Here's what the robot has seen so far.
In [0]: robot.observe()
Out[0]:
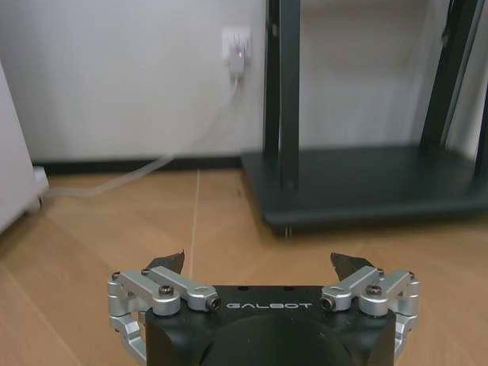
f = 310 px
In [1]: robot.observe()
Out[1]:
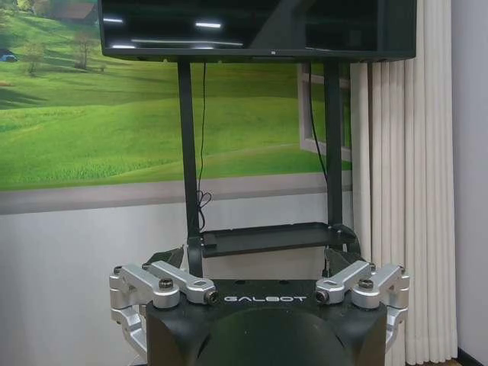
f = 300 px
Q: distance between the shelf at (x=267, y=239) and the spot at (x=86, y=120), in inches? 29.5 in
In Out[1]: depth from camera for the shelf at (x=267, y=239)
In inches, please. 37.4 in
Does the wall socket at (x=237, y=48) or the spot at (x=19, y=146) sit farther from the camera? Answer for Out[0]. The wall socket at (x=237, y=48)
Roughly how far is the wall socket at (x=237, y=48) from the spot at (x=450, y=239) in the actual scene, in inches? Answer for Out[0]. 28.7 in
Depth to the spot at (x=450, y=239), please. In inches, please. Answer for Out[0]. 27.1 in
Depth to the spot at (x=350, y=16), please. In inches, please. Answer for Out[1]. 35.3 in
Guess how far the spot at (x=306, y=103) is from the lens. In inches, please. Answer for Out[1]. 44.8 in
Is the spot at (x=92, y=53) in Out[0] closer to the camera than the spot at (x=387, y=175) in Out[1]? Yes
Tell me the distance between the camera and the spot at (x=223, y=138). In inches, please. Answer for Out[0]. 39.1 in
